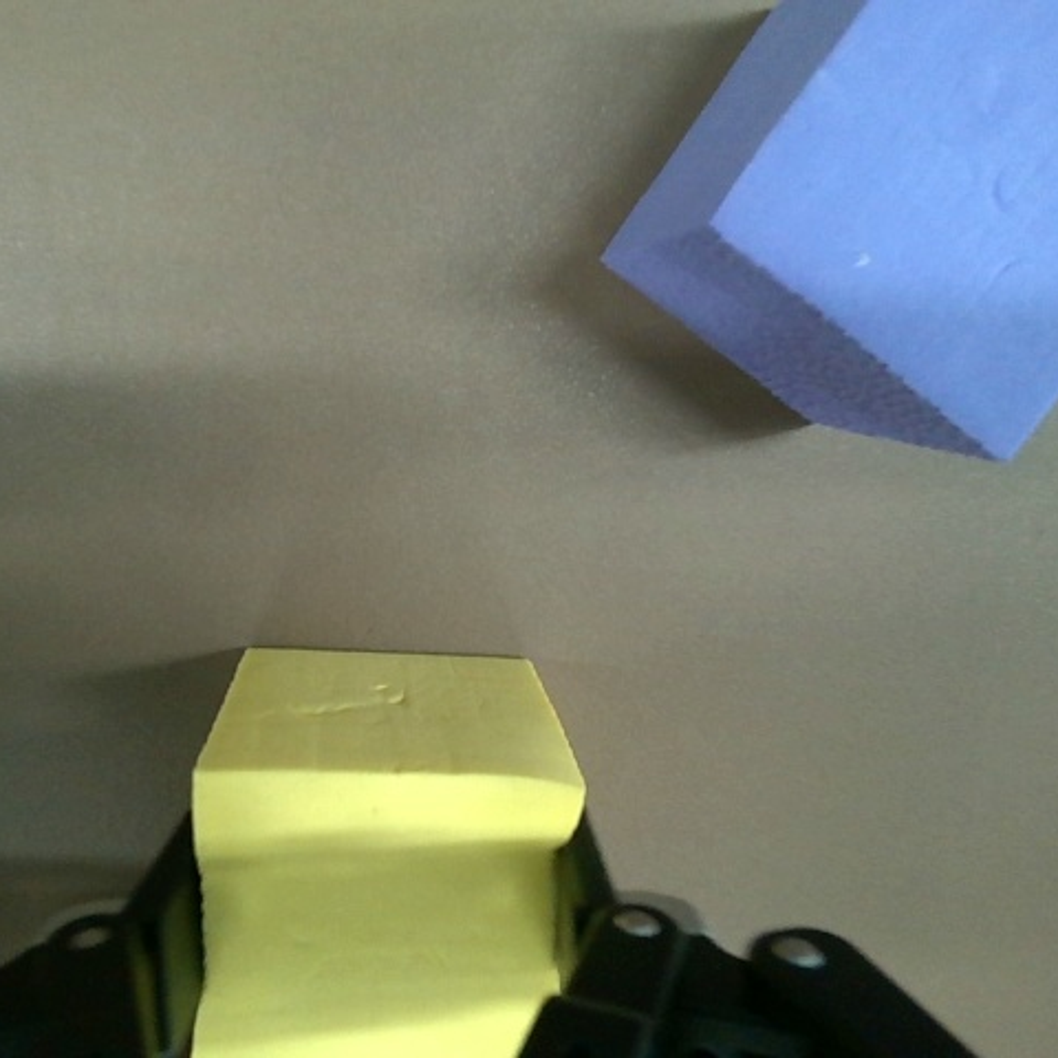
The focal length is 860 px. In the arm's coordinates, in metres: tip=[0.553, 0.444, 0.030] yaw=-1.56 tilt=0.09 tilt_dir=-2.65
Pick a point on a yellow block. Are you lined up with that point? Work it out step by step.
Yellow block: pixel (386, 851)
Going straight down, the gripper lands at: (385, 843)
Gap right in the picture ≈ 0.001 m
Gap up in the picture ≈ 0.016 m
Picture right, in the arm's axes = (cos(yaw), sin(yaw)) = (cos(-1.56), sin(-1.56)) = (0.011, -1.000)
Picture up, in the arm's axes = (-sin(yaw), cos(yaw)) = (1.000, 0.011)
Move = gap right × picture right + gap up × picture up = 0.001 × (0.011, -1.000) + 0.016 × (1.000, 0.011) = (0.016, -0.001) m
New position = tip + move = (0.553, 0.444) + (0.016, -0.001) = (0.569, 0.443) m
Length of the move = √(0.016² + (-0.001)²) = 0.016 m
Lined up (within 0.02 m)? 0.016 < 0.02, so yes
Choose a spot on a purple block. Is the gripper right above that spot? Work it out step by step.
Purple block: pixel (889, 243)
Going straight down, the gripper lands at: (385, 843)
Gap right in the picture ≈ 0.074 m
Gap up in the picture ≈ 0.106 m
Picture right, in the arm's axes = (cos(yaw), sin(yaw)) = (cos(-1.56), sin(-1.56)) = (0.011, -1.000)
Picture up, in the arm's axes = (-sin(yaw), cos(yaw)) = (1.000, 0.011)
Move = gap right × picture right + gap up × picture up = 0.074 × (0.011, -1.000) + 0.106 × (1.000, 0.011) = (0.107, -0.073) m
New position = tip + move = (0.553, 0.444) + (0.107, -0.073) = (0.660, 0.371) m
Length of the move = √(0.107² + (-0.073)²) = 0.130 m
Lined up (within 0.02 m)? 0.130 ≥ 0.02, so no
